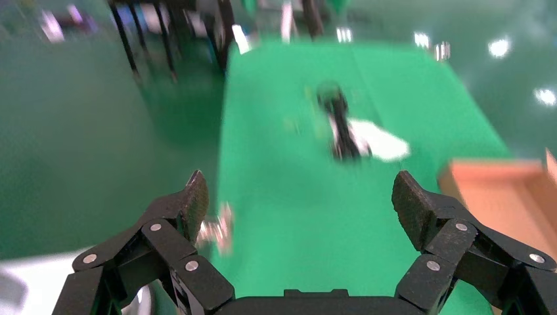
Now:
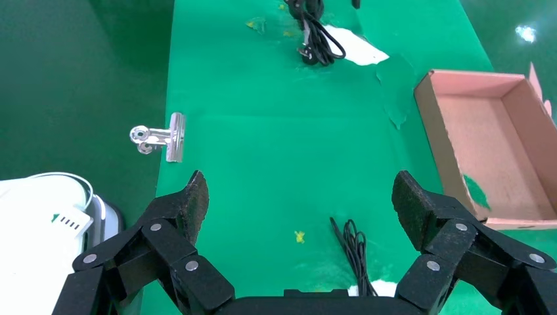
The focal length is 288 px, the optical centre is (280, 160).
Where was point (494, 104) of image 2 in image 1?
[519, 192]
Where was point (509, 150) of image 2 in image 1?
[541, 238]
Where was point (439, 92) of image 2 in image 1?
[459, 178]
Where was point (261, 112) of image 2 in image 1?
[298, 202]
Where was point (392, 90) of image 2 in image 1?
[416, 180]
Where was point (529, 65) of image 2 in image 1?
[544, 151]
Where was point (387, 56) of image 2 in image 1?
[409, 149]
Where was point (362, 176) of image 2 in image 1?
[394, 264]
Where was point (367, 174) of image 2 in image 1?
[399, 262]
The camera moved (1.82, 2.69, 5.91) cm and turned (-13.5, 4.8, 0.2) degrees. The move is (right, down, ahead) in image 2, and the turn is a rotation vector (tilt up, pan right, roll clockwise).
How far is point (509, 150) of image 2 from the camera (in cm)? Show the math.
Match in image 1: (541, 238)
Lens distortion: small
With the camera's turn undone = (541, 238) rotated by (13.5, -4.8, -0.2) degrees = (493, 165)
Parallax in x = 493 − 509 = -16 px
Pixels from centre = 493 − 280 = 213 px
Depth = (focal length × move right − pixels from centre × move ahead) ÷ parallax = (288 × 1.82 − 213 × 5.91) ÷ (-16) = (524.16 − 1258.83) ÷ (-16) = -734.67 ÷ (-16) = 45.9 cm
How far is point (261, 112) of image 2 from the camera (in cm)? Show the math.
Match in image 1: (298, 202)
Lens distortion: small
With the camera's turn undone = (298, 202) rotated by (13.5, -4.8, -0.2) degrees = (274, 134)
Parallax in y = 134 − 112 = 22 px
Pixels from centre = 134 − 160 = -26 px
Depth = (focal length × move down − pixels from centre × move ahead) ÷ parallax = (288 × 2.69 − (-26) × 5.91) ÷ 22 = (774.72 − (-153.66)) ÷ 22 = 928.38 ÷ 22 = 42.2 cm
